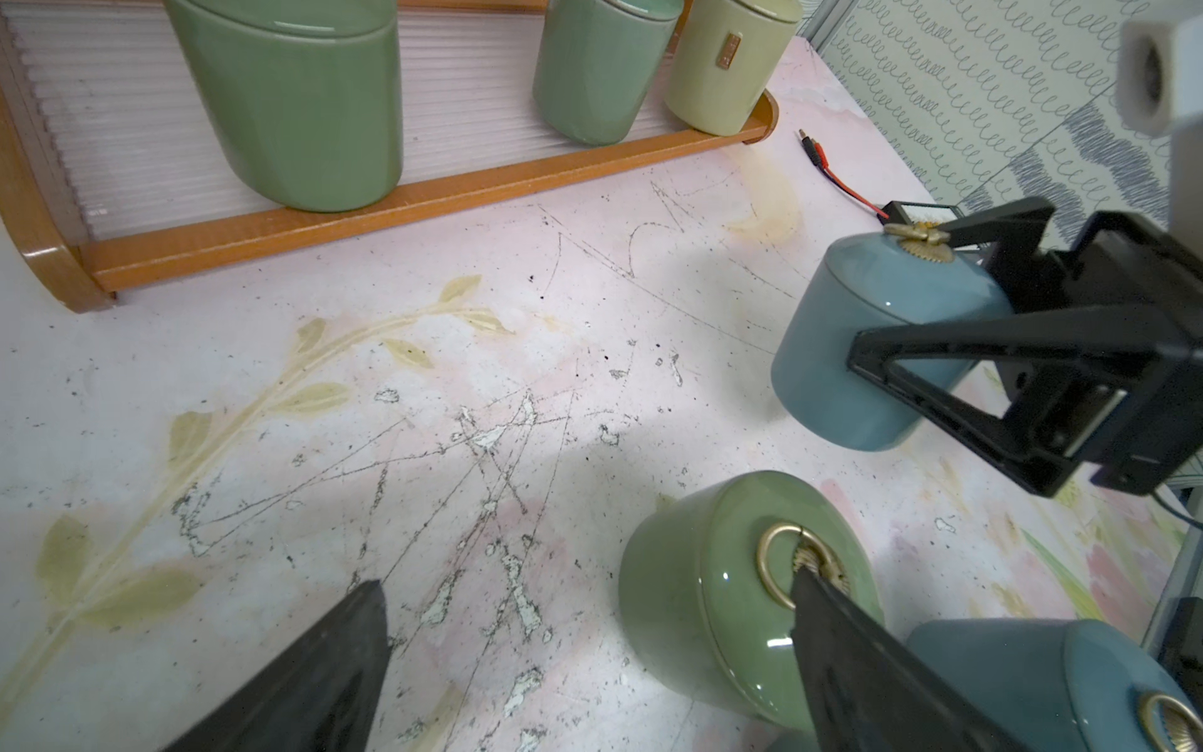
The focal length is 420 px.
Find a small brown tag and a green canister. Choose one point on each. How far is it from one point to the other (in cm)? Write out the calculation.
Small brown tag: at (733, 37), depth ~ 30.1 cm
Green canister: at (603, 42), depth ~ 24.9 cm
Difference in the image plane ~ 10.2 cm
Depth difference = 30.1 - 24.9 = 5.2 cm
Distance = sqrt(difference in the image plane**2 + depth difference**2) = sqrt(10.2**2 + 5.2**2) = 11.4 cm
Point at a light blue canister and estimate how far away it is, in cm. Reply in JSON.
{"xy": [874, 288], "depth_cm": 17.3}
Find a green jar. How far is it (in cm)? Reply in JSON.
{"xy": [294, 66], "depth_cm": 14.7}
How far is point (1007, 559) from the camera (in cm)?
29.8
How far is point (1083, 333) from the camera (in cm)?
13.0
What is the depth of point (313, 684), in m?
0.068
